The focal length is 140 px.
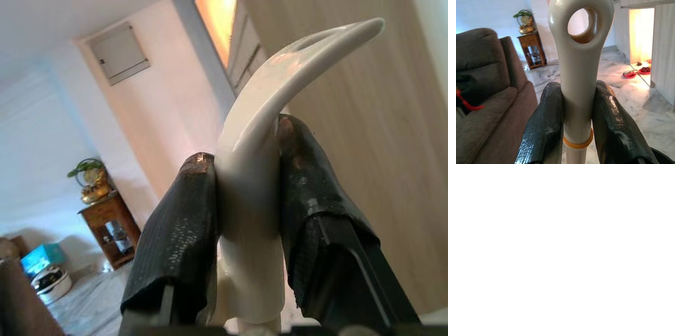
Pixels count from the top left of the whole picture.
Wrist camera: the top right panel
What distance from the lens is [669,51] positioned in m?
1.078

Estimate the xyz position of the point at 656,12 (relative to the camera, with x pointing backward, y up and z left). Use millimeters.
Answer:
(-1202, 594, -766)

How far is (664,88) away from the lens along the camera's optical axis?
125.0 cm

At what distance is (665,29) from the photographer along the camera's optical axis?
3.578ft

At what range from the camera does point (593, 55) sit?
6.7 cm

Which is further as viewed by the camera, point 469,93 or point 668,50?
point 668,50

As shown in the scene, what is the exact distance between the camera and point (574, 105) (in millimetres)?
80

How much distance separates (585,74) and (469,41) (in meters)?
1.015

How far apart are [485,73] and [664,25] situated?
4.445 ft

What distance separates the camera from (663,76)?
4.063ft

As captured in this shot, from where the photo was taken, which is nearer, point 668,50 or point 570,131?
point 570,131

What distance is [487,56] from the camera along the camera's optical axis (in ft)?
2.884

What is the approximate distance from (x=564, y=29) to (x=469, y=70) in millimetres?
1027

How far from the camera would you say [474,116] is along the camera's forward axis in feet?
2.659

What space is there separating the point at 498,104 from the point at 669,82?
130.6cm

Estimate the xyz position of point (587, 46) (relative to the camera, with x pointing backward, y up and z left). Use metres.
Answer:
(-0.063, 0.016, -0.009)

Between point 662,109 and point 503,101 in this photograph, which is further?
point 662,109
